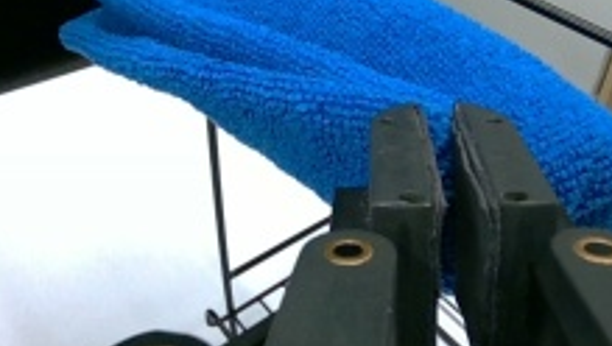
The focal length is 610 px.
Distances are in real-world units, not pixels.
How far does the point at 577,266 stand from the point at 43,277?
42.5 cm

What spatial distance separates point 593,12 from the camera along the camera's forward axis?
53.17 inches

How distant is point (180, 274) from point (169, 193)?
80 millimetres

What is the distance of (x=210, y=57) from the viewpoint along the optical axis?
151 millimetres

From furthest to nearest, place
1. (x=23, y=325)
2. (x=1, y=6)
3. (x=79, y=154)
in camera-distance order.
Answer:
(x=1, y=6) → (x=79, y=154) → (x=23, y=325)

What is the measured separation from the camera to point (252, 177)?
50.2 cm

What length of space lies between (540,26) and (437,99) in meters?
1.534

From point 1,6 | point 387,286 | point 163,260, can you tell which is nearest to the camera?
point 387,286

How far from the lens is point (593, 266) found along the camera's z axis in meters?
0.061

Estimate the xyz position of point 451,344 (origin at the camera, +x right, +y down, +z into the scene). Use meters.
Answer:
(0.093, 0.109, 0.389)

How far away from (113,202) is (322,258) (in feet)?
1.443

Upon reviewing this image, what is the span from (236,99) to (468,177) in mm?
67

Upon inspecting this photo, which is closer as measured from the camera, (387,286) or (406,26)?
(387,286)

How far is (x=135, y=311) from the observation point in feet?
1.355

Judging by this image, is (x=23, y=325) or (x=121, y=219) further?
(x=121, y=219)

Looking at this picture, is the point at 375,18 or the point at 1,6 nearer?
the point at 375,18

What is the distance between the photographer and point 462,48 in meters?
0.126

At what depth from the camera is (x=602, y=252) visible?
0.066 m

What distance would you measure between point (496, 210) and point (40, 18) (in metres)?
1.624

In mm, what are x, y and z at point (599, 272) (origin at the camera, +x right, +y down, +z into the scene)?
(30, 10, 61)

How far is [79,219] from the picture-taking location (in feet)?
1.545

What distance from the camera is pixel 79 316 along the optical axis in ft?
1.346

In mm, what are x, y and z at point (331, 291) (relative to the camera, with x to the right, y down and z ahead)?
(3, 12, 62)
